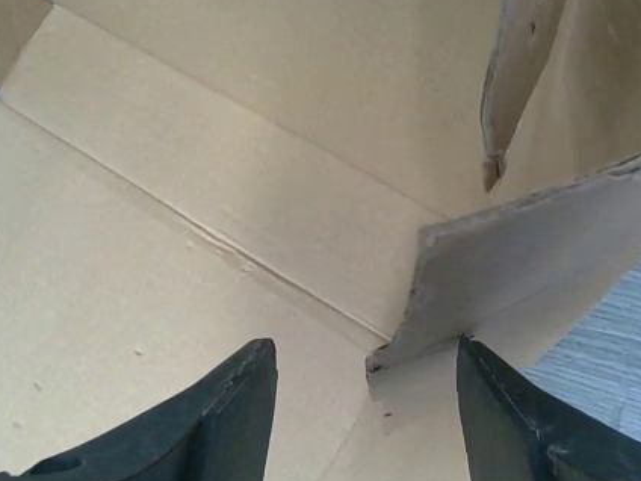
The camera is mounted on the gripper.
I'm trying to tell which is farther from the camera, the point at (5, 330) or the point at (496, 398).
the point at (5, 330)

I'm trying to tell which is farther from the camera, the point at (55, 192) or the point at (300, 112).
the point at (55, 192)

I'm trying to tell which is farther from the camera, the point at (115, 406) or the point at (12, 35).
the point at (12, 35)

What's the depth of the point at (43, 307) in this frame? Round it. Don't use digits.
thirty centimetres

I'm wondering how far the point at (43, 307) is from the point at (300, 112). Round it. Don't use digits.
sixteen centimetres

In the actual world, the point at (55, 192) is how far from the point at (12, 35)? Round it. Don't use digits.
nine centimetres

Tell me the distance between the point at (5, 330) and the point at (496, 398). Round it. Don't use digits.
twenty-eight centimetres

